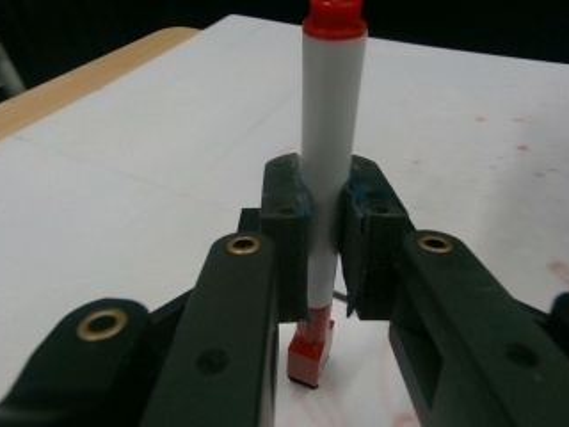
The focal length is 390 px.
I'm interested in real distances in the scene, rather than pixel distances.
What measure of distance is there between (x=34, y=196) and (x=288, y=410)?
7.49 inches

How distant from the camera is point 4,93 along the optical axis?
4.881 feet

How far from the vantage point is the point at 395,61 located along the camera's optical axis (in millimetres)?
348

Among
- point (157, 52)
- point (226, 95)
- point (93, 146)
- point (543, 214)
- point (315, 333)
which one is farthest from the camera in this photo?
point (157, 52)

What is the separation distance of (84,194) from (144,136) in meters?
0.07

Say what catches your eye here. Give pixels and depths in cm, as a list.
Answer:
- red cap (335, 18): 7.0 cm

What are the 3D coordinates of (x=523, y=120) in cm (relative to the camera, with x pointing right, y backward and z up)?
(17.1, -26.8, 6.7)

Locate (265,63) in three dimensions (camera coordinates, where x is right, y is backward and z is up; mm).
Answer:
(-17, -355, 138)

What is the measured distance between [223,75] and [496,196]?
0.24 m

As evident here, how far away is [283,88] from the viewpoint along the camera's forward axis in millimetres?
319

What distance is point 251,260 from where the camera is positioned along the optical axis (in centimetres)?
7.2

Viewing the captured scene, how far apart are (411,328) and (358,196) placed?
0.03 meters

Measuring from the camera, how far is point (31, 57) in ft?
5.02

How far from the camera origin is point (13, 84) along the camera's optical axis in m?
1.47

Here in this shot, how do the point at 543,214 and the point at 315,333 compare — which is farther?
the point at 543,214

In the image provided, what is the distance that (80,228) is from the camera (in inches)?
8.13

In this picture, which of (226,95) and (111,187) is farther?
(226,95)

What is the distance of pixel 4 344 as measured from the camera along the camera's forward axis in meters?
0.16
